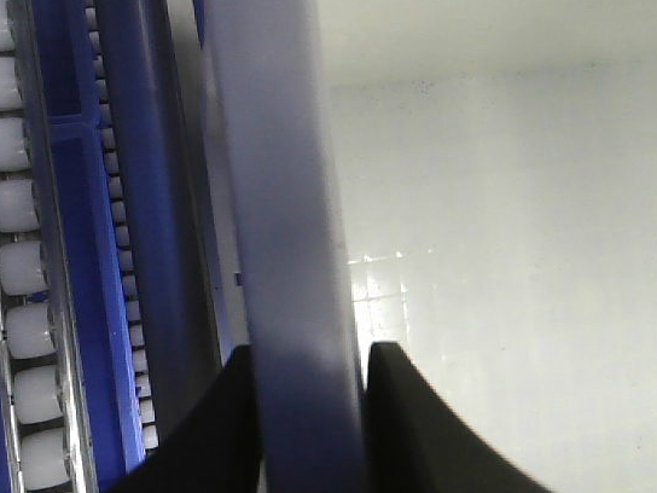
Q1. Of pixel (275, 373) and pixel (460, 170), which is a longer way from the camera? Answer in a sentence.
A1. Comparing pixel (460, 170) and pixel (275, 373), the more distant object is pixel (460, 170).

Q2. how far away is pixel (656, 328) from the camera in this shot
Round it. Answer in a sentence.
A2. The z-distance from the camera to pixel (656, 328) is 13 inches.

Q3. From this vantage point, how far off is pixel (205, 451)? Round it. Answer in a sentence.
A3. The distance from the camera to pixel (205, 451) is 3 inches.

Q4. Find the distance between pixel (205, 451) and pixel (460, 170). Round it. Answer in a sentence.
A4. The 3D distance between pixel (205, 451) and pixel (460, 170) comes to 10 inches.

